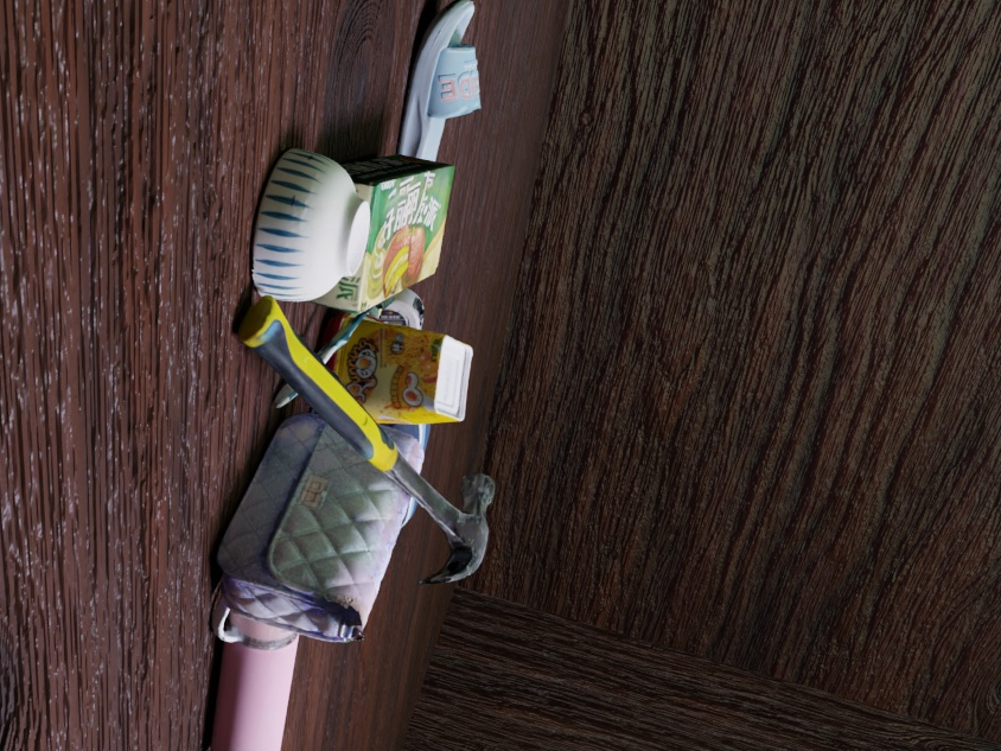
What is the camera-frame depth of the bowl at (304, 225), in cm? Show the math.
Opposite edges: (304, 149), (304, 302)
True span across the view ≈ 11.6 cm
Span in the image = 302 − 149 = 153 px
Focal length ≈ 1090 px
Distance = focal length × true span / span in the image = 1090 × 11.6 / 153 = 82.6 cm
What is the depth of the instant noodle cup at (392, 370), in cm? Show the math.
Opposite edges: (330, 368), (470, 368)
True span across the view ≈ 13.7 cm
Span in the image = 470 − 330 = 140 px
Distance = focal length × true span / span in the image = 1090 × 13.7 / 140 = 106.7 cm
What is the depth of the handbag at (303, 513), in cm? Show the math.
Opposite edges: (315, 414), (230, 628)
True span across the view ≈ 19.6 cm
Span in the image = √((315 − 230)² + (628 − 414)²) = 230 px
Distance = focal length × true span / span in the image = 1090 × 19.6 / 230 = 92.9 cm
